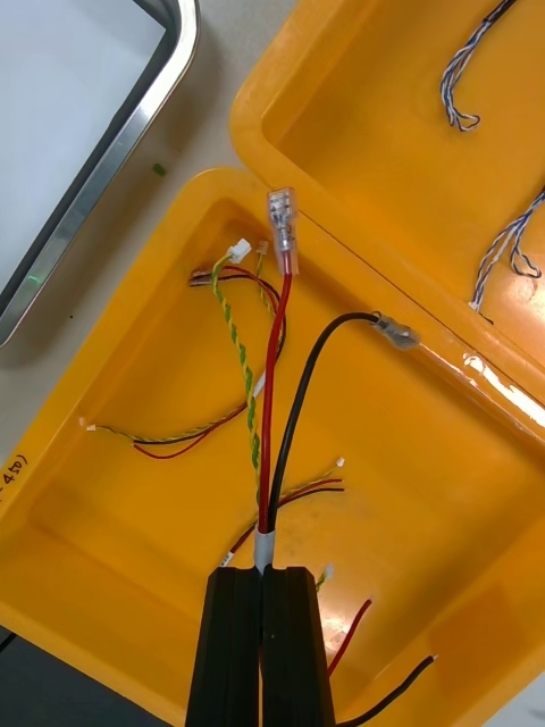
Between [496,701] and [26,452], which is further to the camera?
[496,701]

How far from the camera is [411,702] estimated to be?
32.2cm

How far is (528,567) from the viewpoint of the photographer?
12.23 inches

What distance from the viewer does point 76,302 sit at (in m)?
0.296

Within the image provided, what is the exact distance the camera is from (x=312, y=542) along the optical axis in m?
0.332

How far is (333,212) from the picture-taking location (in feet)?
0.705

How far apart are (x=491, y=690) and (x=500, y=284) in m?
0.258

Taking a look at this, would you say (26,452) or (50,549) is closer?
(26,452)

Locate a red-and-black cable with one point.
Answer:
(269, 398)

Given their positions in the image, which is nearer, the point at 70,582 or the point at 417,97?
the point at 417,97

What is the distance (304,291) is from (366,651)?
29.1 centimetres

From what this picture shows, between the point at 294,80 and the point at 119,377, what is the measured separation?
0.669ft

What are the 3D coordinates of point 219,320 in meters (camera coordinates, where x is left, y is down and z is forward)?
(0.028, -0.027, 0.293)

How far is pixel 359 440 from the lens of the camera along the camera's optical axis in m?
0.311

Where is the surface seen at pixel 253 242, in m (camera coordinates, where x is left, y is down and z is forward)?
(0.006, -0.075, 0.280)

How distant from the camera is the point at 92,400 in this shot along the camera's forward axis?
0.958 ft

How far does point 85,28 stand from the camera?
252 millimetres

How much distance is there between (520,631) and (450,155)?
304mm
